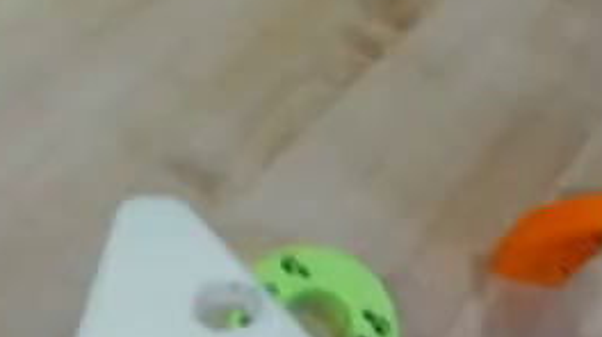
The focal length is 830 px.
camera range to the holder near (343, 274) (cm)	44.6
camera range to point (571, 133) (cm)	54.2
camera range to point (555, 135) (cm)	53.8
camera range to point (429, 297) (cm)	47.0
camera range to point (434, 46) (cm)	55.6
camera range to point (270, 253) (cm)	46.5
